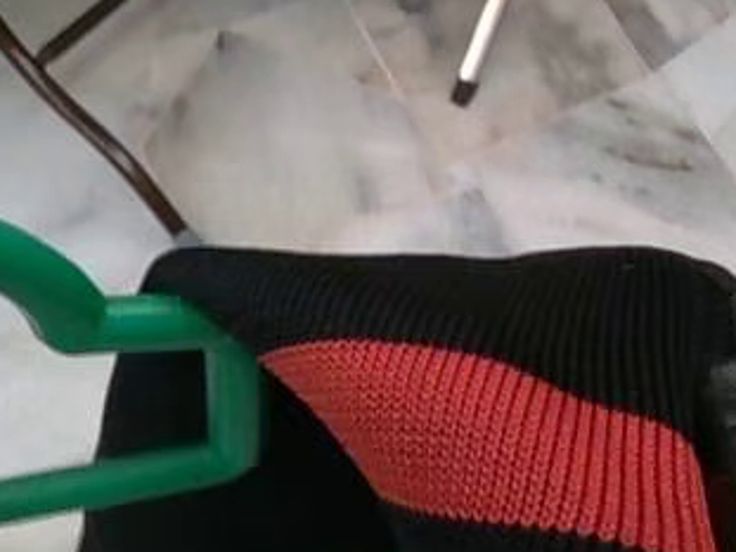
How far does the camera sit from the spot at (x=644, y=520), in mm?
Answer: 57 mm.
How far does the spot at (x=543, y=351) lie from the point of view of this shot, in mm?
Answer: 74 mm.
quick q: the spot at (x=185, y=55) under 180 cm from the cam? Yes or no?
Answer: Yes.
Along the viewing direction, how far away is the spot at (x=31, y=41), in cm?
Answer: 110.9 cm.
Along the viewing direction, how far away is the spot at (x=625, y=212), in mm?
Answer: 1031 mm.
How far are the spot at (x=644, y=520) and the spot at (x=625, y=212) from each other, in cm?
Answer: 101.3 cm.
